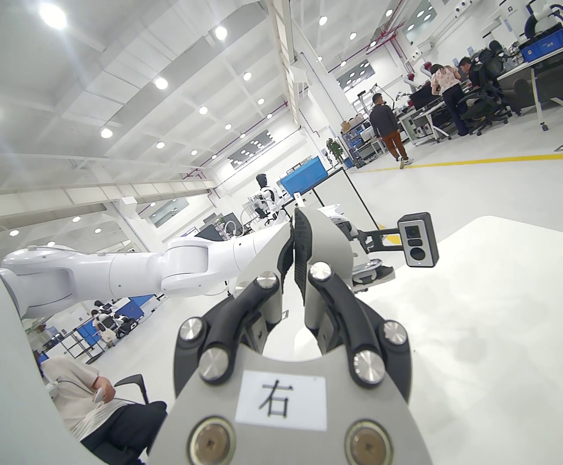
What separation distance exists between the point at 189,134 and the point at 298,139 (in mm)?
3040

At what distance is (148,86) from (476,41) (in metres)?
7.252

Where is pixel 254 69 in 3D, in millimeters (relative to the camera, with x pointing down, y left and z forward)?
(-3439, 677, 4562)

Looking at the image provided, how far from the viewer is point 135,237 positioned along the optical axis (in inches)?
205.85

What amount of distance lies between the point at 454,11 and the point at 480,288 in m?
7.694

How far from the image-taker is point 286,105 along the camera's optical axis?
648.5cm

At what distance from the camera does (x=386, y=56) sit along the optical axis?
6059 millimetres

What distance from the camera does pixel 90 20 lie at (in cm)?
193.1

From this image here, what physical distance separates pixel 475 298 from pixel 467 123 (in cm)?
489.2

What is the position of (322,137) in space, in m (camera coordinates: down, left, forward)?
(-2.553, -1.160, 6.232)

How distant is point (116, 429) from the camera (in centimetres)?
74.6

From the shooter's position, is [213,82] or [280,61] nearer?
[213,82]

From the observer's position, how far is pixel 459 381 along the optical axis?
26.3 centimetres

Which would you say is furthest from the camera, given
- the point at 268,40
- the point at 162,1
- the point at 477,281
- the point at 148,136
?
the point at 148,136

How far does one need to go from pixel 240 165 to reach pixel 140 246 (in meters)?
3.650

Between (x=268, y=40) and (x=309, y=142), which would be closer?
(x=268, y=40)

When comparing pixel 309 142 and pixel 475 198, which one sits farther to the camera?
pixel 309 142

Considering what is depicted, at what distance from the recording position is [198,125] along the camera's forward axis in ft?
16.870

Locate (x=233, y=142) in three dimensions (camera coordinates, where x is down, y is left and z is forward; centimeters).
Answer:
(-251.8, 157.9, 655.2)

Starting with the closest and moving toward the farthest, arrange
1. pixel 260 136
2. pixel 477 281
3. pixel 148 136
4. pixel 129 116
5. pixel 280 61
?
1. pixel 477 281
2. pixel 129 116
3. pixel 148 136
4. pixel 280 61
5. pixel 260 136

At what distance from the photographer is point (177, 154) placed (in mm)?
5647

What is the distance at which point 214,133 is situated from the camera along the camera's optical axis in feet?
18.994

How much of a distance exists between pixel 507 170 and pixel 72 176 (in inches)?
269.50
